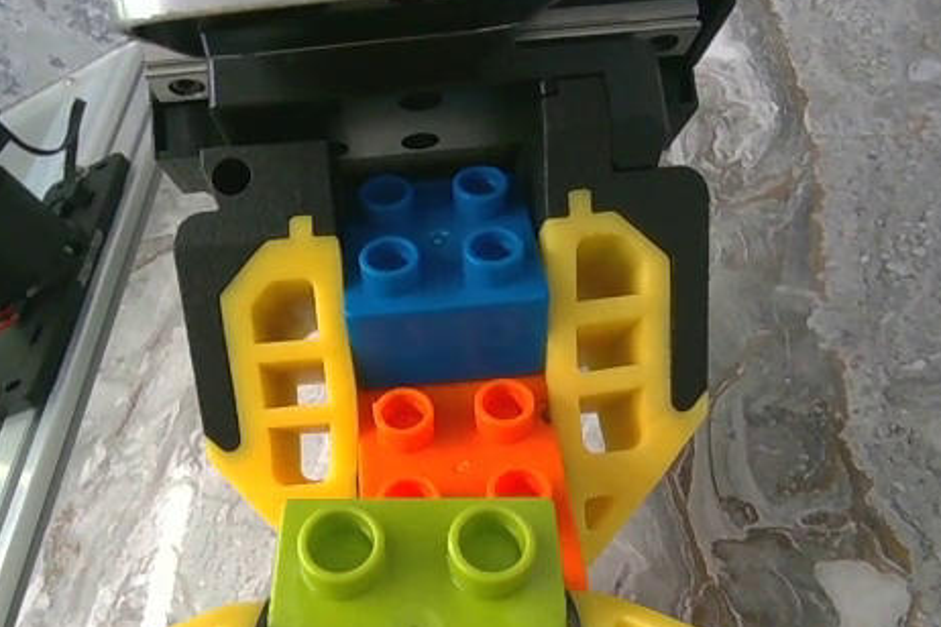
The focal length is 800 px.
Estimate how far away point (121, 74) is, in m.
0.637
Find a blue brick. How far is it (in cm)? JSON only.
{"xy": [438, 275], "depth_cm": 12.5}
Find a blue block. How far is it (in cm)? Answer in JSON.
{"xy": [453, 347], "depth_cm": 12.7}
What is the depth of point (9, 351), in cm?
42.9
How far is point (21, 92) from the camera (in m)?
0.727
